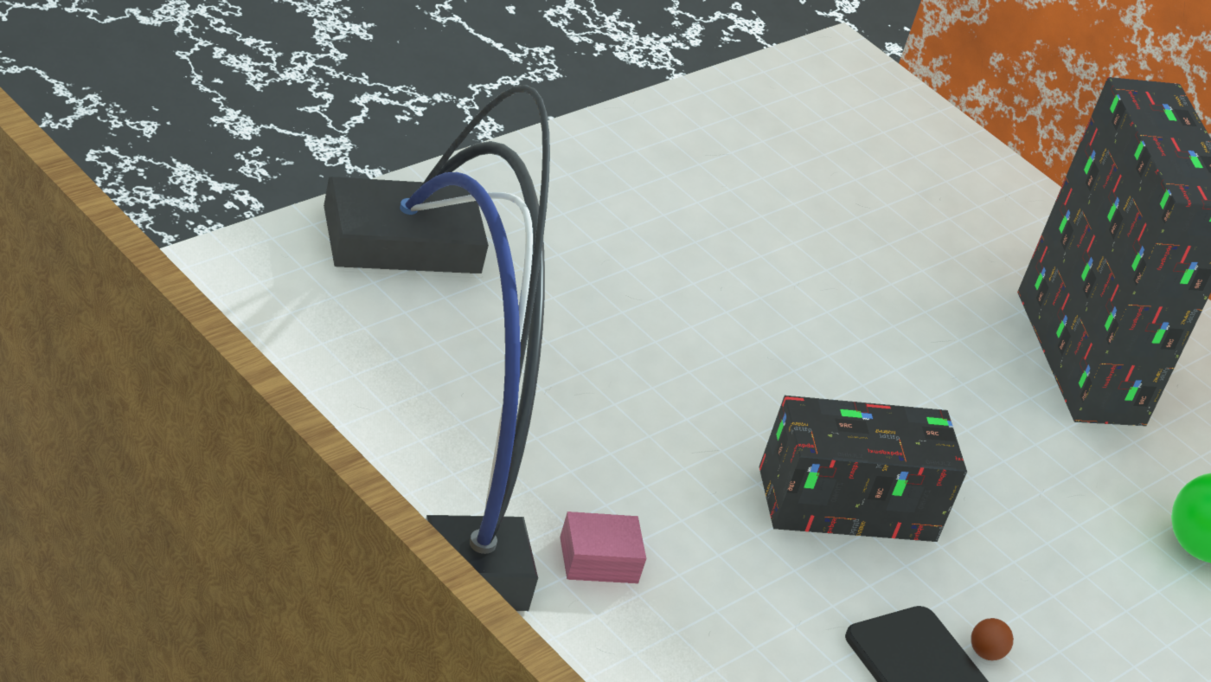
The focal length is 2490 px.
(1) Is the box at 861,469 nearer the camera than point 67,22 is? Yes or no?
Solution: Yes
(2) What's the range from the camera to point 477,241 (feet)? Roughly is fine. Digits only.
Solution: 6
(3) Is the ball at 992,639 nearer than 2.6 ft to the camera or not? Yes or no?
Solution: No
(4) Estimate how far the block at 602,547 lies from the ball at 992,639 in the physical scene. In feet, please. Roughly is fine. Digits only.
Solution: 1
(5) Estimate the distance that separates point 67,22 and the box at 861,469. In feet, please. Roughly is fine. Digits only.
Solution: 6
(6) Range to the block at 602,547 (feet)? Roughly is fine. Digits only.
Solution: 6
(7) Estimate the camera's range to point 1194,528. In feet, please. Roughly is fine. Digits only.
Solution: 6
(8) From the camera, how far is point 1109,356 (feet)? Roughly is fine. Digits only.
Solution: 6
